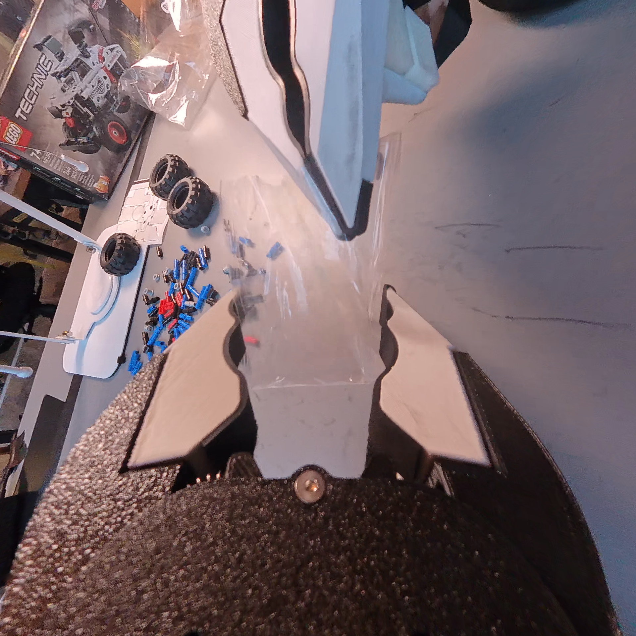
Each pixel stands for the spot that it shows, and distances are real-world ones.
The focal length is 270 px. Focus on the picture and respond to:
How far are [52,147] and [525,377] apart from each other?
621mm

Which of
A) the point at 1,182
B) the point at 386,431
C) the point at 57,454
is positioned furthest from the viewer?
the point at 1,182

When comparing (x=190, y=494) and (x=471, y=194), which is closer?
(x=190, y=494)

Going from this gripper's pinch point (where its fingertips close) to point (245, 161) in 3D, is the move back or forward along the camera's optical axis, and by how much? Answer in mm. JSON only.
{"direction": "forward", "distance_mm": 132}

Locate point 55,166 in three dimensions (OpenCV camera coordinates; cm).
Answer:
(-39.5, -22.7, 40.1)

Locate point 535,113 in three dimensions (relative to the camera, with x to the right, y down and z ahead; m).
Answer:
(0.124, -0.117, 0.153)

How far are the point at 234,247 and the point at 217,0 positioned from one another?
0.567 ft

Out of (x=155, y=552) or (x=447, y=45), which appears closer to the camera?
(x=155, y=552)

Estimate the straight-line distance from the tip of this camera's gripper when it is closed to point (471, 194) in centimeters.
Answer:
11.0

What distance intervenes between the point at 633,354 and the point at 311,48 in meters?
0.166

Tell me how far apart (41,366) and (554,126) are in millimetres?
684

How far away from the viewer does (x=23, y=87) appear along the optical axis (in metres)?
0.352

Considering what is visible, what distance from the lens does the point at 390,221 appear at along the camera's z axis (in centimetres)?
18.4

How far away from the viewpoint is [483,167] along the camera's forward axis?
0.527ft

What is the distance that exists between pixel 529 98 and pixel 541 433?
7.31 inches

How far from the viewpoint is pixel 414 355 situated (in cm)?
9.0

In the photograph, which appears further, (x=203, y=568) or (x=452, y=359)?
(x=452, y=359)

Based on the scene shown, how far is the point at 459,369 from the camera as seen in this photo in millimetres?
85

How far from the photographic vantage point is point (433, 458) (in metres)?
0.061

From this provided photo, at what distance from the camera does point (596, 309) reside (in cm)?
12.1

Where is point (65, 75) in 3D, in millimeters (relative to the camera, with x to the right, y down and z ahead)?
(-351, -336, 370)

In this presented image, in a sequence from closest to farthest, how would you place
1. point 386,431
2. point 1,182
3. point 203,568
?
point 203,568 → point 386,431 → point 1,182

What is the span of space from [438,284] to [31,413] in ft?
1.983

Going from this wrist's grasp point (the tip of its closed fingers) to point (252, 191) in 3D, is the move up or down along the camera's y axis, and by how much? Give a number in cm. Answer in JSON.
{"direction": "up", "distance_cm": 11.2}

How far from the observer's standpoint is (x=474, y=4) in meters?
0.188

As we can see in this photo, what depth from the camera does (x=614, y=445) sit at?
109mm

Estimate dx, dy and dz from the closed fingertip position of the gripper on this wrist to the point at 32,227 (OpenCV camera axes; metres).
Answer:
(-1.997, -0.620, 1.717)
